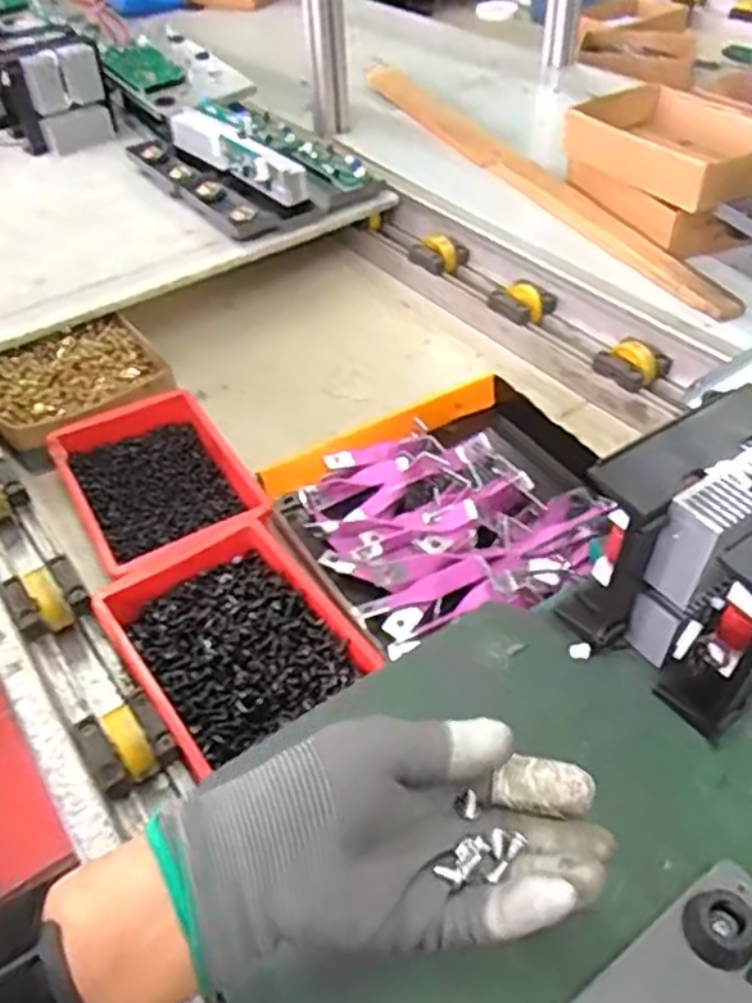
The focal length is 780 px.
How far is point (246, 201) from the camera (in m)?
0.968
